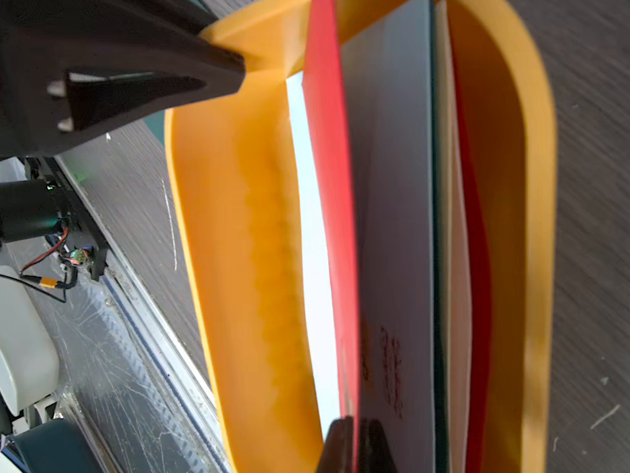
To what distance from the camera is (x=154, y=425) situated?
49.7 cm

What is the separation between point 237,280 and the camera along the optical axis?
0.685ft

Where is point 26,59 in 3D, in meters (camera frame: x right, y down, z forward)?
(-0.073, -0.043, 0.104)

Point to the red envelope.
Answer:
(328, 136)

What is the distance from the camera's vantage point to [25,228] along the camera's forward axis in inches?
18.14

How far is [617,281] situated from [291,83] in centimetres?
15.9

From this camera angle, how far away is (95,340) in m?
0.570

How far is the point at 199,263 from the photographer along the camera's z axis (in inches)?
7.68

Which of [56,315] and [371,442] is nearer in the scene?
[371,442]

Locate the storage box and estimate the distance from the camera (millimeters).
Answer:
[541,192], 75 millimeters

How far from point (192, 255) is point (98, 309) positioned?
41.3 centimetres

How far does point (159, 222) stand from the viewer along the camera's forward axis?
36.2 cm

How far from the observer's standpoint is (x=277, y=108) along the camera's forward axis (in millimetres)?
189

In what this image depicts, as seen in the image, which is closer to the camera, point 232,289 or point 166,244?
point 232,289

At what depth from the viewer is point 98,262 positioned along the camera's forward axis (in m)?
0.472

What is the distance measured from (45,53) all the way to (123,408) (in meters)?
0.570

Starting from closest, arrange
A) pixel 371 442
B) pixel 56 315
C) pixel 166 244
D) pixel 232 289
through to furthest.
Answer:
pixel 371 442, pixel 232 289, pixel 166 244, pixel 56 315

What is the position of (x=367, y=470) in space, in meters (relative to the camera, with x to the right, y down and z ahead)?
(0.012, 0.046, 0.075)

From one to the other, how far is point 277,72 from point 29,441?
70.6cm
